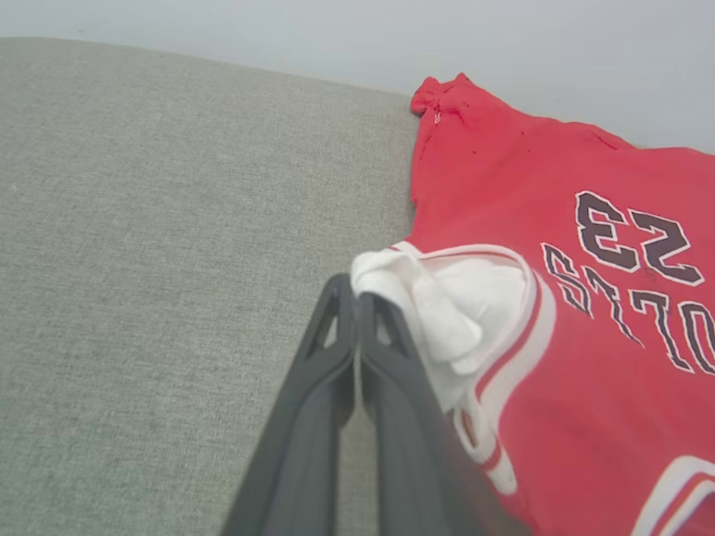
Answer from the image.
distance from camera to the spot at <128, 460>: 19 centimetres
Euclidean the spot at <128, 460>–the spot at <219, 482>: 4 centimetres
the spot at <469, 131> vs the spot at <219, 482> depth delta: 21 centimetres
